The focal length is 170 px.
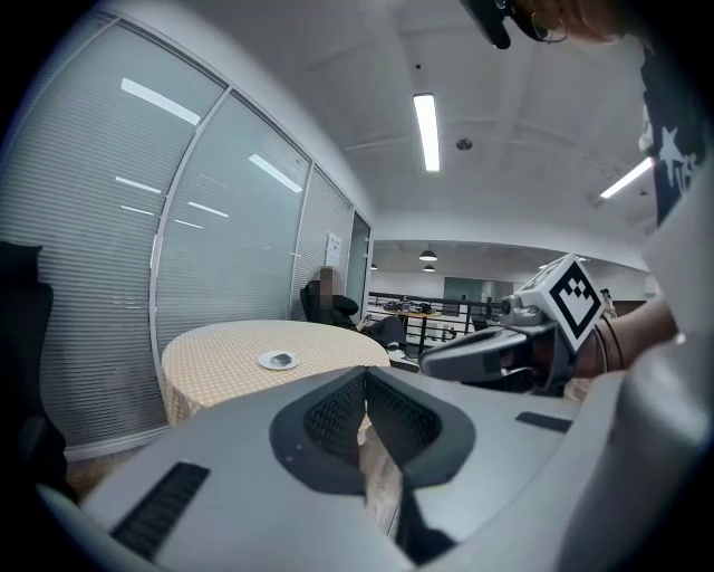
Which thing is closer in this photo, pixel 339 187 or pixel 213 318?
pixel 213 318

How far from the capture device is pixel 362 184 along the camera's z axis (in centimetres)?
275.6

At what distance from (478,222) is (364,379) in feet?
11.937

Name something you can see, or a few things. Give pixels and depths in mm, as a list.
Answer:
- plate (278, 361): 531 mm

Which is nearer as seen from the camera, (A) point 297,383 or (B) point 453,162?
(A) point 297,383

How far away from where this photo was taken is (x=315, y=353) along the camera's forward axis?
0.673 meters

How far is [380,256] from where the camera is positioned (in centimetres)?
549.7

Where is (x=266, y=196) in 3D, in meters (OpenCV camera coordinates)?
(-0.741, -0.713, 1.152)

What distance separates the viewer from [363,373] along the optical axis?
10.0cm

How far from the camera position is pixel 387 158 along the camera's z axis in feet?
8.544

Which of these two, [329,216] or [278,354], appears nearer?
[278,354]

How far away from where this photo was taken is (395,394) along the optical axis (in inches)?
3.11

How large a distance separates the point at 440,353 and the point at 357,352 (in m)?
0.633

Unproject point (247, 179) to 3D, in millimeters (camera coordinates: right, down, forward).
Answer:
(-812, -771, 971)

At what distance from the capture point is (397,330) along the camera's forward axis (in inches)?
56.57

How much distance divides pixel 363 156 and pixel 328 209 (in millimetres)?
1628

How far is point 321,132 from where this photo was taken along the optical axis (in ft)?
5.293

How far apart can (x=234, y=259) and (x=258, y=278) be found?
0.244m
